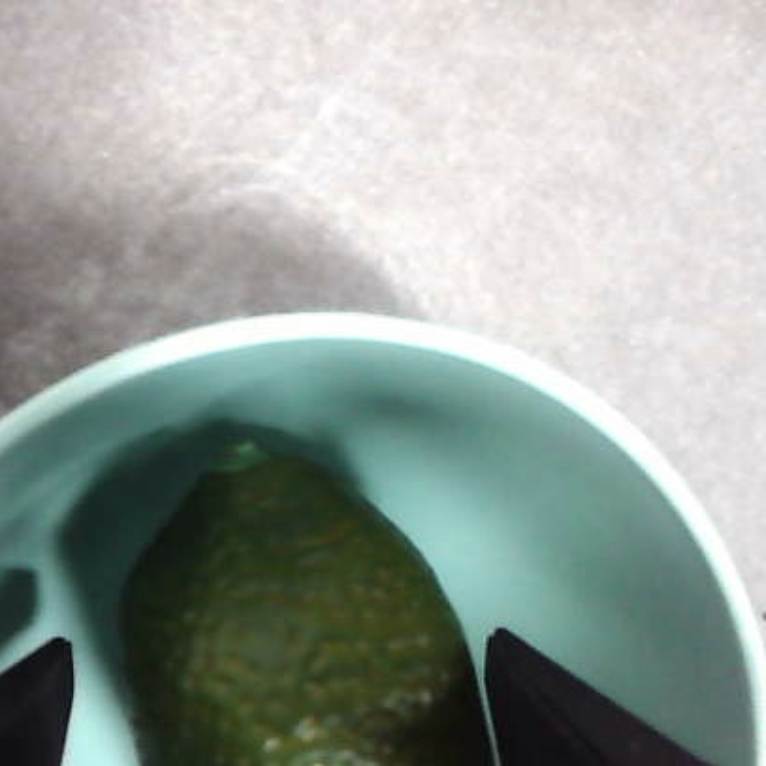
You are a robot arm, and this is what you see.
Would the centre of the photo get closer to the light green bowl at (559, 531) if the light green bowl at (559, 531) were nudged slightly leftward? Yes.
Should a person facing the camera turn left to look at the light green bowl at (559, 531)? Yes.
